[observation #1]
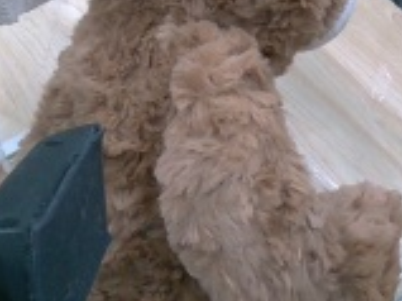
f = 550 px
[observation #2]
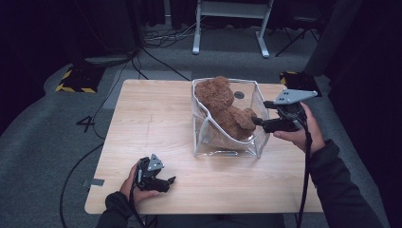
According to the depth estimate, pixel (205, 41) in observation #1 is 193 mm from the camera.
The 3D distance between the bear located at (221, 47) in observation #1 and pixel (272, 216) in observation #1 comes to 61 mm.
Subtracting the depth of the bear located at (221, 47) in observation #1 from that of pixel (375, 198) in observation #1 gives 38 mm.
